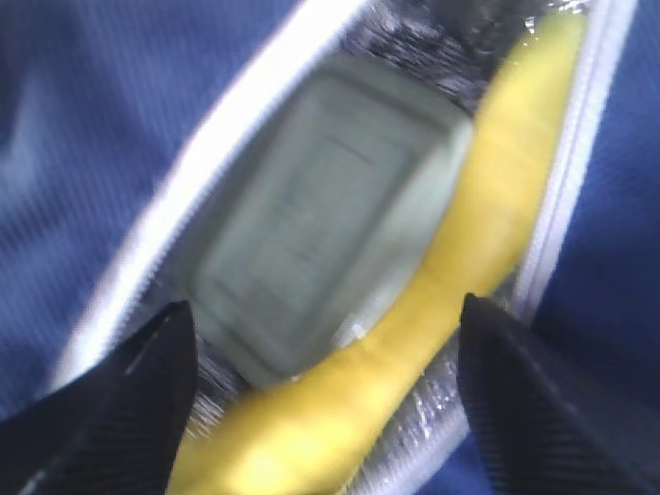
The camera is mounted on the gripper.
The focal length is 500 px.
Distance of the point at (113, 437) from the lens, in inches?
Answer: Roughly 3.0 inches
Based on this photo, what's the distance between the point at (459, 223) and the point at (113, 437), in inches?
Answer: Roughly 3.6 inches
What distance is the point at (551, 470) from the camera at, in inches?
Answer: Roughly 3.1 inches
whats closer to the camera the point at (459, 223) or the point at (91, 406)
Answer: The point at (91, 406)
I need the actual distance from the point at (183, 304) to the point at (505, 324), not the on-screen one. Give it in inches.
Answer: Roughly 2.7 inches
